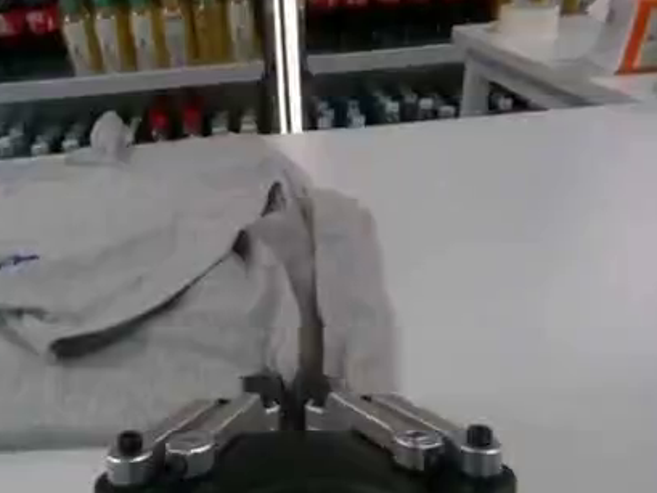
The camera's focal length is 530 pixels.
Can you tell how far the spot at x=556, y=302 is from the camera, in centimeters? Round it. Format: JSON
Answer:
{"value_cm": 28}
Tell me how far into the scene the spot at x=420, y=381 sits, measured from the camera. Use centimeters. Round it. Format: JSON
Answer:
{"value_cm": 23}
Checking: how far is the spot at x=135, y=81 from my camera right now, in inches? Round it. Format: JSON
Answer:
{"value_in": 46}
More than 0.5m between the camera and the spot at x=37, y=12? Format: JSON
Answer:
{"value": true}
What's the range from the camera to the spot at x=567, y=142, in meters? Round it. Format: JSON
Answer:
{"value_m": 0.49}
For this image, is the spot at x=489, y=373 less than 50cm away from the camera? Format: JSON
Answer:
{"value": true}
